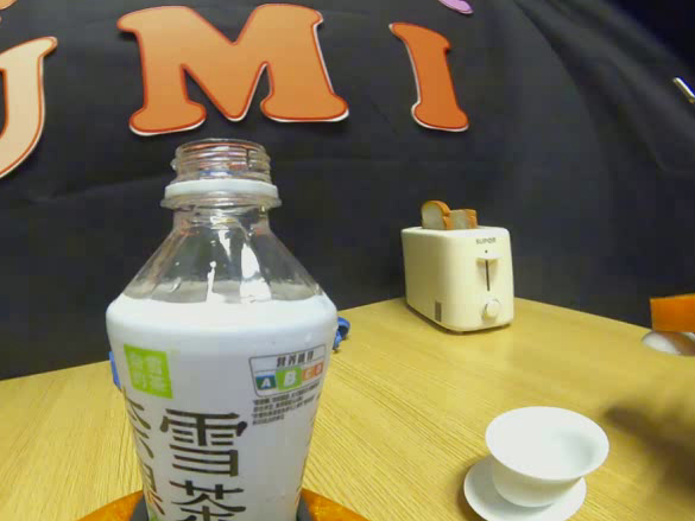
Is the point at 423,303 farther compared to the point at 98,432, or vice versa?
the point at 423,303

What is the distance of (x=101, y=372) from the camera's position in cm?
47.0

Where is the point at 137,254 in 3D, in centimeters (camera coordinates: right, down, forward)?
(-32.5, -2.0, 53.2)

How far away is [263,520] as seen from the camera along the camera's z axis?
0.268 ft

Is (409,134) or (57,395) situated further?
(409,134)

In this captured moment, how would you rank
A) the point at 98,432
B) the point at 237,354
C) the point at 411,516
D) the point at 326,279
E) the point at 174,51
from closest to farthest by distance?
the point at 237,354, the point at 411,516, the point at 98,432, the point at 174,51, the point at 326,279

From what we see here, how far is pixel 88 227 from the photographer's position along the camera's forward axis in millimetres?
489

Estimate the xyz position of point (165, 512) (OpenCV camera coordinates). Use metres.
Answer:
(-0.046, 0.081, 0.076)

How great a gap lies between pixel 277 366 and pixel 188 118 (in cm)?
58.3

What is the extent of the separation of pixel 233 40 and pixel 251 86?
10.9 cm

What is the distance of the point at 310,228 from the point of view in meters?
0.654

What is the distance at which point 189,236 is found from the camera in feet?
0.286

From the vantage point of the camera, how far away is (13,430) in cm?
26.8

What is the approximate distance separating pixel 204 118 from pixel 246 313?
58.0 centimetres

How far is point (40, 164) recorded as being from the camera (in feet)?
1.427

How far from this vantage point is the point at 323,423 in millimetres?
336

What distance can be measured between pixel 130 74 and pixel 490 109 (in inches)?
31.33

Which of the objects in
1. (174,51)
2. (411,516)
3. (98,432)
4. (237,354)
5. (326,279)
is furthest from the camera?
(326,279)

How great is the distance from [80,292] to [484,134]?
937 millimetres

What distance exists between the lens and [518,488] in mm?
178

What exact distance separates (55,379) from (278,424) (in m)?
0.581

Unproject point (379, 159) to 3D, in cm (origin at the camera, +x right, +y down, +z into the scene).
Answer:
(7.2, -21.7, 70.7)

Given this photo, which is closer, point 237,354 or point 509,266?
point 237,354
